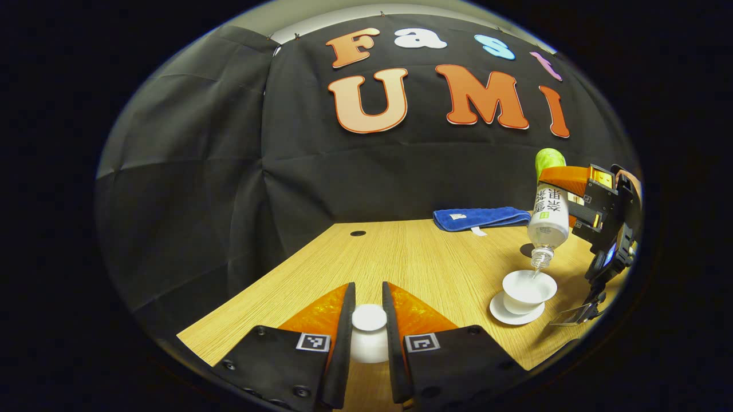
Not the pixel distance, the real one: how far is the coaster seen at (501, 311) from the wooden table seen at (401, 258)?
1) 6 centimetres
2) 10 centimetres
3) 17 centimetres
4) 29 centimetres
4
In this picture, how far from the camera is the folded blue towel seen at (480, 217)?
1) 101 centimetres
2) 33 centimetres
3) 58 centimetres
3
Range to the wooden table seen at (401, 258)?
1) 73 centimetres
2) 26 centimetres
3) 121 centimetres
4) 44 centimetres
4
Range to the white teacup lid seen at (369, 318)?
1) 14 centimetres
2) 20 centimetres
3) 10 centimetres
3
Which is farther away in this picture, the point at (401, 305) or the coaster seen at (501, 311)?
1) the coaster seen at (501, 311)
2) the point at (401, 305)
1
